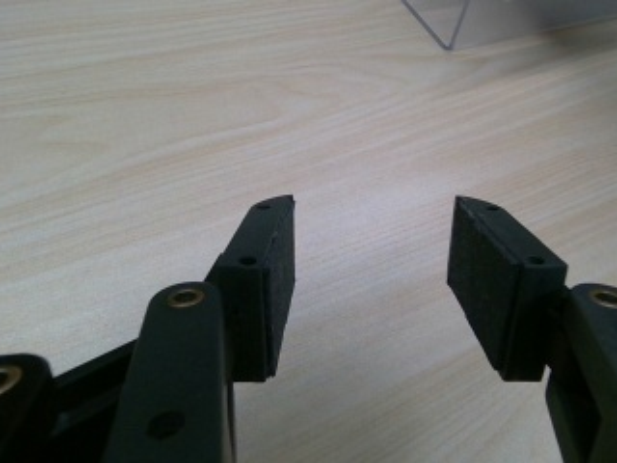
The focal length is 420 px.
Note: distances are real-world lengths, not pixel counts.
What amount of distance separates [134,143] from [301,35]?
0.108m

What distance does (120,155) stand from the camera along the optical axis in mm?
177

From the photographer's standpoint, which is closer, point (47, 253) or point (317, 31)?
point (47, 253)

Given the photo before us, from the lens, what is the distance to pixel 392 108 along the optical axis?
0.202 meters

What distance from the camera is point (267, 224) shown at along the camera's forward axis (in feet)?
0.312

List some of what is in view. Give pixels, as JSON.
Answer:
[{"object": "clear stand", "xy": [459, 24]}]

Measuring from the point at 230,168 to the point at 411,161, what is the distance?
0.079 metres

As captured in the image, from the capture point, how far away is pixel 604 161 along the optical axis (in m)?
0.194

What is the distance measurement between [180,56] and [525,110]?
0.177m

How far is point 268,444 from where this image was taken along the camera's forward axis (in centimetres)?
12.4

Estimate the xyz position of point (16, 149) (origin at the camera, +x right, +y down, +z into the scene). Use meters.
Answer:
(-0.115, -0.032, 0.176)

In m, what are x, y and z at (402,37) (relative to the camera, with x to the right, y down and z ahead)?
(0.053, -0.110, 0.232)

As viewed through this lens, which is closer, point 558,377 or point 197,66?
point 558,377

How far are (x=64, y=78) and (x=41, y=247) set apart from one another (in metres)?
0.088

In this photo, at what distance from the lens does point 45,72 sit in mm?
199

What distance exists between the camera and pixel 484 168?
186 mm

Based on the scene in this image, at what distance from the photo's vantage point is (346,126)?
0.636ft

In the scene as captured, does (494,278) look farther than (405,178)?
No
